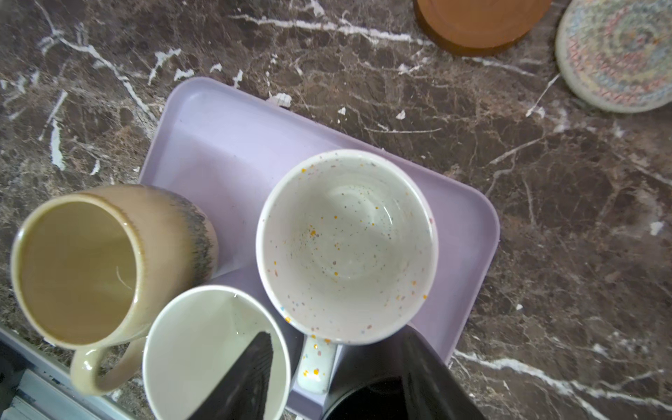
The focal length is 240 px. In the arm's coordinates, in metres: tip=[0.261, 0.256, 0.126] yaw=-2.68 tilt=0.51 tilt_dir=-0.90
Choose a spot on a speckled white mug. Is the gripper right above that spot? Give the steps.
Speckled white mug: at (348, 241)
Going straight down, the gripper lands at: (339, 305)
Gap right in the picture ≈ 0.003 m
Gap up in the picture ≈ 0.028 m
Picture right, in the arm's axes = (cos(yaw), sin(yaw)) = (cos(-2.68), sin(-2.68)) = (-0.895, -0.445)
Picture up, in the arm's axes = (-sin(yaw), cos(yaw)) = (0.445, -0.895)
Move = gap right × picture right + gap up × picture up = 0.003 × (-0.895, -0.445) + 0.028 × (0.445, -0.895) = (0.010, -0.026) m
Target = tip + move = (0.261, 0.256) + (0.010, -0.026) = (0.271, 0.230) m
Distance to move = √(0.010² + (-0.026)²) = 0.028 m
Lined up (within 0.02 m)? 0.028 ≥ 0.02, so no
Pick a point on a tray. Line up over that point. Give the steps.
Tray: at (229, 142)
Going straight down, the gripper lands at: (339, 305)
Gap right in the picture ≈ -0.108 m
Gap up in the picture ≈ 0.114 m
Picture right, in the arm's axes = (cos(yaw), sin(yaw)) = (cos(-2.68), sin(-2.68)) = (-0.895, -0.445)
Picture up, in the arm's axes = (-sin(yaw), cos(yaw)) = (0.445, -0.895)
Move = gap right × picture right + gap up × picture up = -0.108 × (-0.895, -0.445) + 0.114 × (0.445, -0.895) = (0.147, -0.054) m
Target = tip + move = (0.261, 0.256) + (0.147, -0.054) = (0.408, 0.202) m
Distance to move = √(0.147² + (-0.054)²) = 0.157 m
Lined up already (within 0.02 m)? 0.157 ≥ 0.02, so no
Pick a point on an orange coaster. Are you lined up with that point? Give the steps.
Orange coaster: at (472, 28)
Going straight down, the gripper lands at: (339, 305)
Gap right in the picture ≈ 0.107 m
Gap up in the picture ≈ 0.193 m
Picture right, in the arm's axes = (cos(yaw), sin(yaw)) = (cos(-2.68), sin(-2.68)) = (-0.895, -0.445)
Picture up, in the arm's axes = (-sin(yaw), cos(yaw)) = (0.445, -0.895)
Move = gap right × picture right + gap up × picture up = 0.107 × (-0.895, -0.445) + 0.193 × (0.445, -0.895) = (-0.010, -0.220) m
Target = tip + move = (0.261, 0.256) + (-0.010, -0.220) = (0.251, 0.036) m
Distance to move = √((-0.010)² + (-0.220)²) = 0.220 m
Lined up (within 0.02 m)? 0.220 ≥ 0.02, so no
